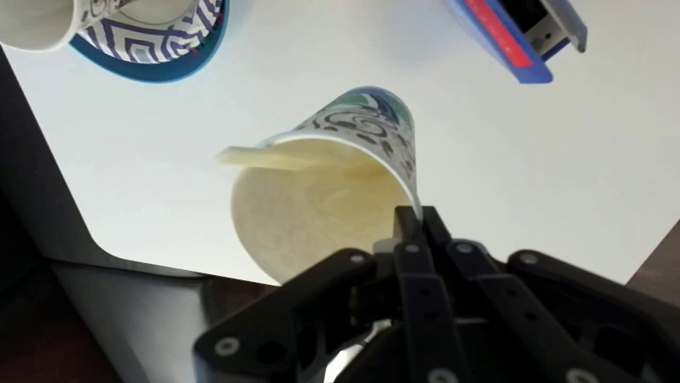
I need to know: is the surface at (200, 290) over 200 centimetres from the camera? No
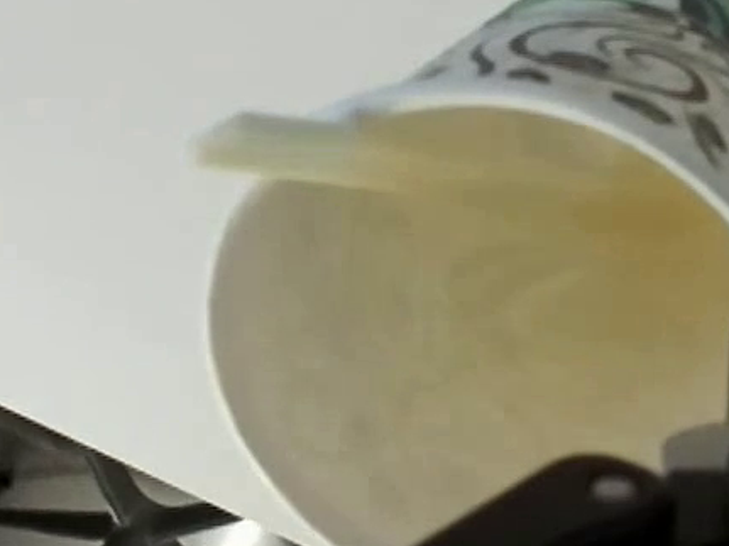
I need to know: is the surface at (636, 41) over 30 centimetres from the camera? No
